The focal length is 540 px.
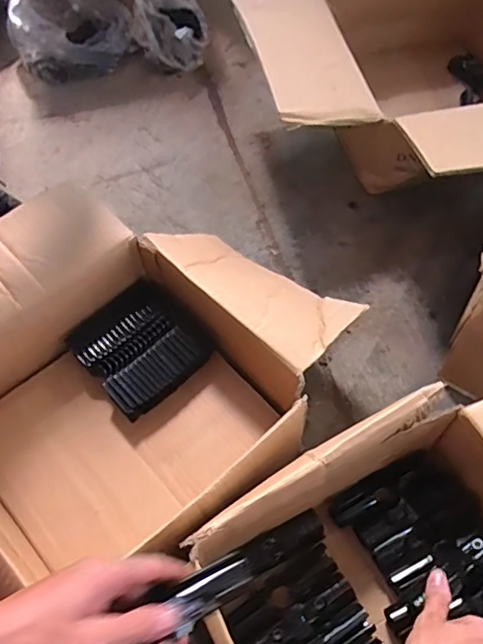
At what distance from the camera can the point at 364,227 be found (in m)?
0.828

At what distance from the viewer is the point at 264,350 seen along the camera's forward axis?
1.915ft

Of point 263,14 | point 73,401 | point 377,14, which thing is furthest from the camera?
point 377,14

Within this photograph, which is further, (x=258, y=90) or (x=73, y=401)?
(x=258, y=90)

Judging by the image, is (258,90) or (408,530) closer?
(408,530)

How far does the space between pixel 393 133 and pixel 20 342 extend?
0.537m

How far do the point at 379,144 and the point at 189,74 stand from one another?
1.408ft

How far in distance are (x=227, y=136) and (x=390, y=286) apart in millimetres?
386

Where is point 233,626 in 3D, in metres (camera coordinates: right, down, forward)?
(-0.008, 0.311, 0.517)

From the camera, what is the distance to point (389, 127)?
73.7 centimetres

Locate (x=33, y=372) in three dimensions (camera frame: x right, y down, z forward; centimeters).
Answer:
(-25.3, 6.6, 66.1)

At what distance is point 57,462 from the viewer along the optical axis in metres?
0.623

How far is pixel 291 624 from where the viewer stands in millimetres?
521

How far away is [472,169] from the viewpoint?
2.119ft

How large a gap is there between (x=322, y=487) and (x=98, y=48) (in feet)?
2.804

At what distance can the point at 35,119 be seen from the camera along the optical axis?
38.03 inches

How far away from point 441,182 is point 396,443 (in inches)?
17.83

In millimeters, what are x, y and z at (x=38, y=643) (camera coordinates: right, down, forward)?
(-126, 201, 316)

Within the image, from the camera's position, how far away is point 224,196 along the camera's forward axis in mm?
878

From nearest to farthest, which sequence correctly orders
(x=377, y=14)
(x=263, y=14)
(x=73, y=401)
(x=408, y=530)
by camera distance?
(x=408, y=530)
(x=73, y=401)
(x=263, y=14)
(x=377, y=14)

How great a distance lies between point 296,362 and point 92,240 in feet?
0.923

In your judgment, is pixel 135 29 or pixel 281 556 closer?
pixel 281 556

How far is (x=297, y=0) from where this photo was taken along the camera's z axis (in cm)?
86.9
